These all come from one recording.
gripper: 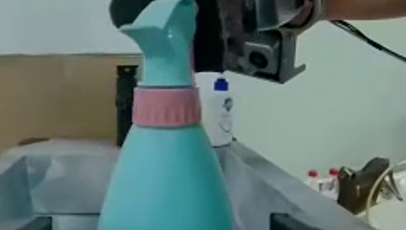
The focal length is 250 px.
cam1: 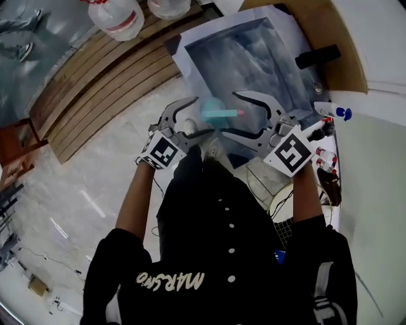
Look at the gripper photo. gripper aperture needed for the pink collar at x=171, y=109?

roughly 1.9 cm

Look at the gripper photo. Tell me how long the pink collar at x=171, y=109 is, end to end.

roughly 3.2 cm

